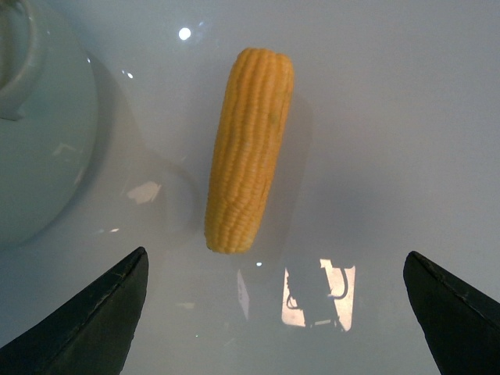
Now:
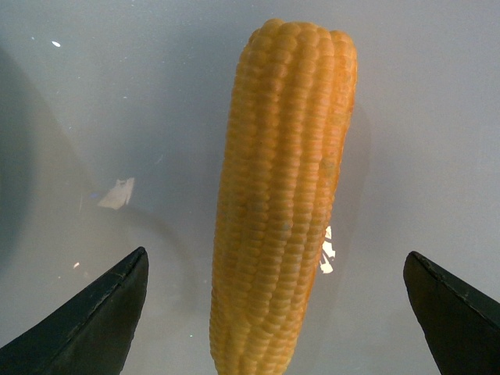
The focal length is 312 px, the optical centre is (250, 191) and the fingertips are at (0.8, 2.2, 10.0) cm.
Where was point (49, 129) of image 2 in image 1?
[123, 117]
